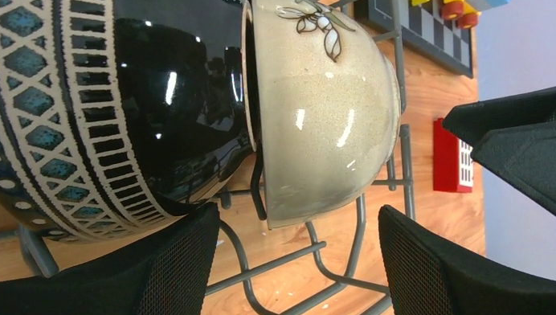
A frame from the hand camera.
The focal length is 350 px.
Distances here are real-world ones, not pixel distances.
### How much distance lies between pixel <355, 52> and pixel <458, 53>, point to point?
Roughly 0.439 m.

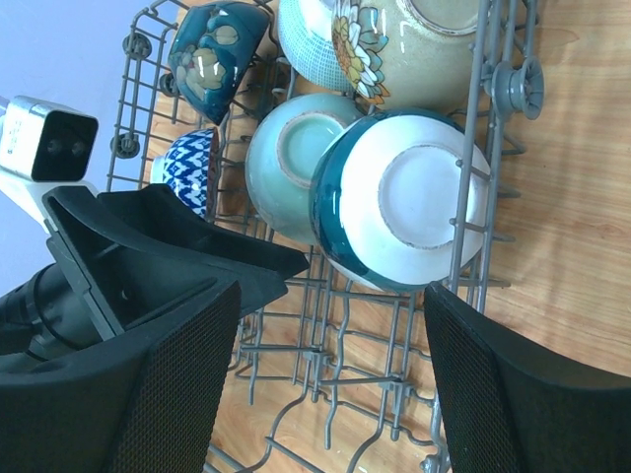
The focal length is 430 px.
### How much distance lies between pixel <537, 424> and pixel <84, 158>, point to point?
Roughly 0.285 m.

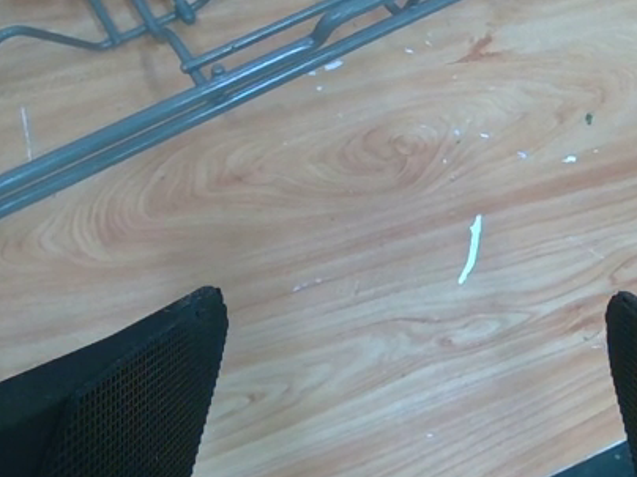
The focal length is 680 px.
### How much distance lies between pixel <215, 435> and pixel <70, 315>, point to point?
Roughly 0.074 m.

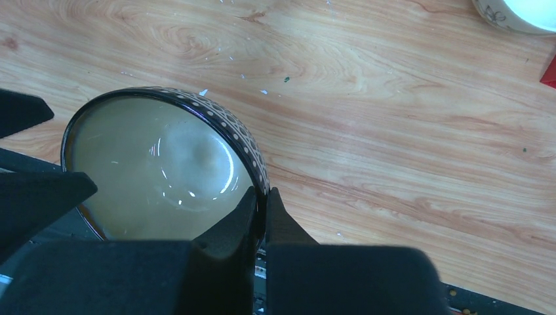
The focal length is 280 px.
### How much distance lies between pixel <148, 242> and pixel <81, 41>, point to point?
Roughly 0.342 m.

